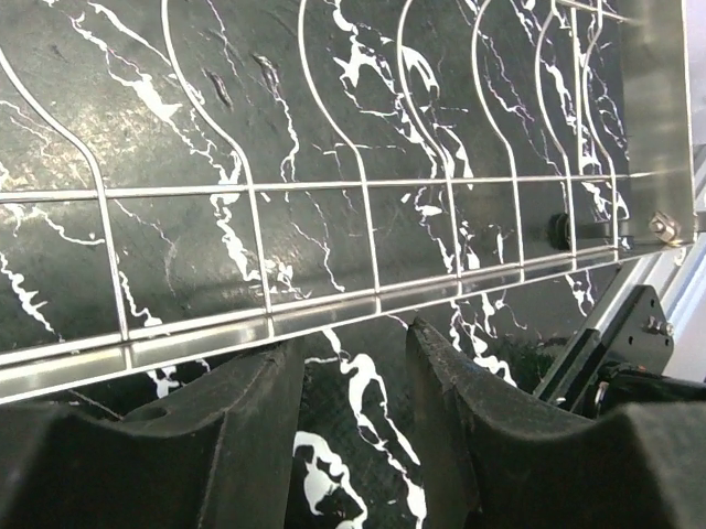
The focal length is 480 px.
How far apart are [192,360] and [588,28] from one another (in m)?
0.320

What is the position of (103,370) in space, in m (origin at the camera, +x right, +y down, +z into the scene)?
(-0.083, 0.035, 0.158)

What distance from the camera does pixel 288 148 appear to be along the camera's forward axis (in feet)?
0.636

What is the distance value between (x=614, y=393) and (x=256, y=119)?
0.270 meters

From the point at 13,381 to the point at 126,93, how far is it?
3.88 inches

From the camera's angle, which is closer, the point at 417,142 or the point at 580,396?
the point at 417,142

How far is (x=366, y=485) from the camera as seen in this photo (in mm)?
215

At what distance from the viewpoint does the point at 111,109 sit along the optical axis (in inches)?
6.25

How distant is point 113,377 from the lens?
0.159 meters

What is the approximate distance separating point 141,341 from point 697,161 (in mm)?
481

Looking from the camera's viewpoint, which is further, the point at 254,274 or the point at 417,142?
the point at 417,142

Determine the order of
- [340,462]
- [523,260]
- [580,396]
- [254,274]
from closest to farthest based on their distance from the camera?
[254,274] < [340,462] < [523,260] < [580,396]

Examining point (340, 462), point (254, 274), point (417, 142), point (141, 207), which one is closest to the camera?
point (141, 207)

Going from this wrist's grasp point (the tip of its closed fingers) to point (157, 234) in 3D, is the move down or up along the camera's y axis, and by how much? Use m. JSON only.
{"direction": "up", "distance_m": 0.030}

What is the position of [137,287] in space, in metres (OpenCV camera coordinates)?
(-0.073, 0.008, 0.163)

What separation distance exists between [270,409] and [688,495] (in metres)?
0.076

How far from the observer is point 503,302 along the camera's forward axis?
0.266 meters

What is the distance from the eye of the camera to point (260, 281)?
0.616ft

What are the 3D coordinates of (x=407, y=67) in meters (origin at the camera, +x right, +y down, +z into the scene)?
(0.026, -0.094, 0.228)

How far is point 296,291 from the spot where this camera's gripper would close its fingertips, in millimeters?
53

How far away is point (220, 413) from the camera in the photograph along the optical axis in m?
0.074

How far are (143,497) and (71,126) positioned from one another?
0.142 metres

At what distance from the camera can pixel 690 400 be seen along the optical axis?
261mm

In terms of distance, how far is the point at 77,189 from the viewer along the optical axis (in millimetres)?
153

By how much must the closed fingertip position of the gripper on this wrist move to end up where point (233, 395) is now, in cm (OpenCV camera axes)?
(-2.1, 0.4, -6.5)

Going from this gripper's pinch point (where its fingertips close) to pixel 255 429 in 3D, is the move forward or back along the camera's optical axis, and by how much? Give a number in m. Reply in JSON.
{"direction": "back", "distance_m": 0.068}
